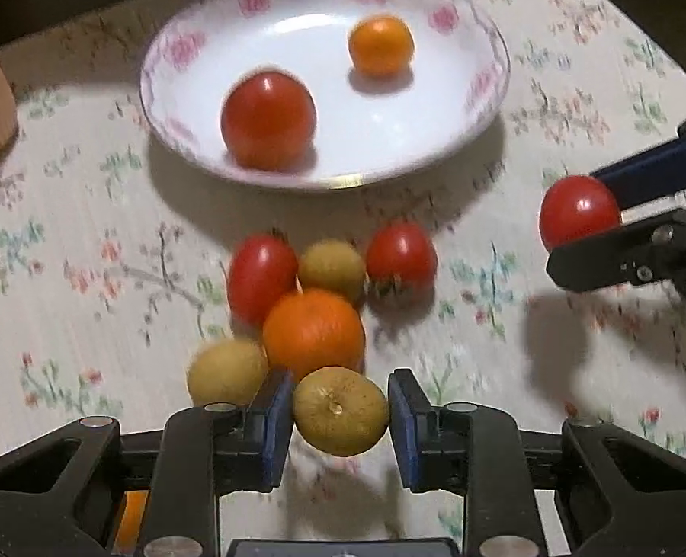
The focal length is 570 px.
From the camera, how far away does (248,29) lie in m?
0.304

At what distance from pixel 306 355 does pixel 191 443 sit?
0.095m

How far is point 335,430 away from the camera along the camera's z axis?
14.3cm

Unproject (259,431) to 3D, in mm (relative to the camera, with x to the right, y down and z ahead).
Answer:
(-17, 31, 113)

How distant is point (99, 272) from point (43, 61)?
179 mm

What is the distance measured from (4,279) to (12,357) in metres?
0.043

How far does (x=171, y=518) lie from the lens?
6.8 centimetres

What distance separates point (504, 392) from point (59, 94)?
29.6 cm

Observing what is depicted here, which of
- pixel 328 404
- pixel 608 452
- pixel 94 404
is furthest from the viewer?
pixel 94 404

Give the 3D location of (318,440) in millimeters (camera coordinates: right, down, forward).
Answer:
(-6, 42, 145)

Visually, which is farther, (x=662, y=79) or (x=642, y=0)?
(x=642, y=0)

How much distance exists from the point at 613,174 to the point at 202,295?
16.6 centimetres

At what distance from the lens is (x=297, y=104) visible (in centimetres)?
23.4

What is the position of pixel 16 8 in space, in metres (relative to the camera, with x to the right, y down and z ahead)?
(-0.208, -0.169, 0.287)

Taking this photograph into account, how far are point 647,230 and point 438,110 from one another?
0.150 meters

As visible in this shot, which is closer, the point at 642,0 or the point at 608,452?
the point at 608,452

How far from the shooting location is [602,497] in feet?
0.229

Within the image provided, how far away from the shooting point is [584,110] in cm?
28.0

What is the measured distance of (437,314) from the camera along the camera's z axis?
22.2 cm

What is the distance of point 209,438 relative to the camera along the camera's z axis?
9.8cm

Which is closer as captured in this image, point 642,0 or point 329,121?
point 329,121

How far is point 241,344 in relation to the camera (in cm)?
19.3

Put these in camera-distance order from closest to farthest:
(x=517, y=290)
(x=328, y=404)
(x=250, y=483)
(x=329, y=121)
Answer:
(x=250, y=483) < (x=328, y=404) < (x=517, y=290) < (x=329, y=121)
